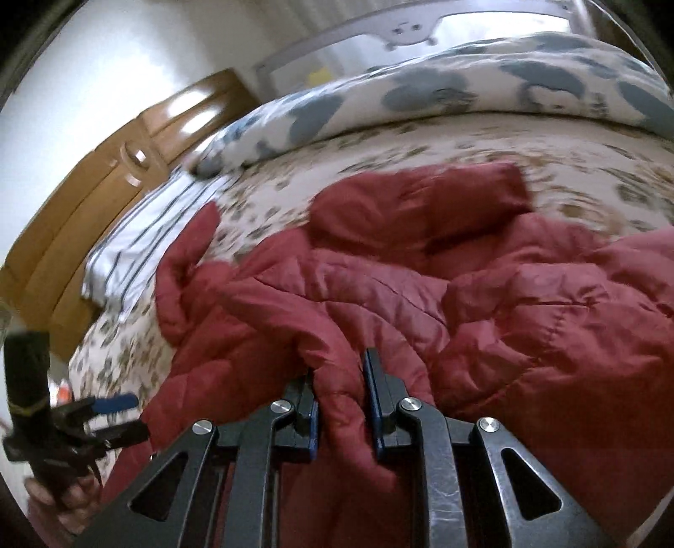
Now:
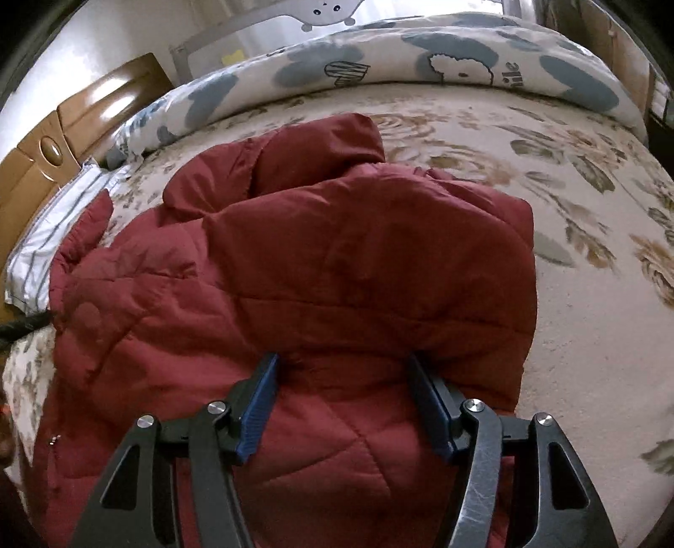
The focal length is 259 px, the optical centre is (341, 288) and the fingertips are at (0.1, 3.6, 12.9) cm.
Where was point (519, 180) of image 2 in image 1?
[628, 230]
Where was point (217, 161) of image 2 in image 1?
[374, 191]
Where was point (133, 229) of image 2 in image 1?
[278, 247]
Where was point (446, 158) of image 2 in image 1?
[574, 206]
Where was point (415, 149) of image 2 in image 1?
[546, 195]
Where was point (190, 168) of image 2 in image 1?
[341, 194]
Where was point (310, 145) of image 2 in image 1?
[482, 193]
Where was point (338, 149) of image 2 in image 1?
[505, 199]
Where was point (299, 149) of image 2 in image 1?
[474, 195]
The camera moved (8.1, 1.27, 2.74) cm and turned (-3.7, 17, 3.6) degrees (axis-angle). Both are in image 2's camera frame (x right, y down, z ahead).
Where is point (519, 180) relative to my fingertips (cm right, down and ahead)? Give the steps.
In image 1: (628, 230)
Lens distortion: too large to triangulate
Depth ≈ 19.2 cm
Right of the camera ≈ 17.2 cm
Down from the camera ≈ -10.4 cm
Offset = (right, down, depth) − fingertips = (17.2, -10.4, 19.2) − (0.1, 3.6, 12.9) = (17.1, -14.0, 6.3) cm
Between the fingers? no
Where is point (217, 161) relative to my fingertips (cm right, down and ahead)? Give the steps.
In image 1: (374, 191)
Lens distortion: too large to triangulate
Depth ≈ 22.3 cm
Right of the camera ≈ -12.8 cm
Down from the camera ≈ -13.2 cm
Offset = (right, down, depth) − fingertips = (-12.8, -13.2, 22.3) − (0.1, 3.6, 12.9) = (-12.9, -16.8, 9.4) cm
Between the fingers? no
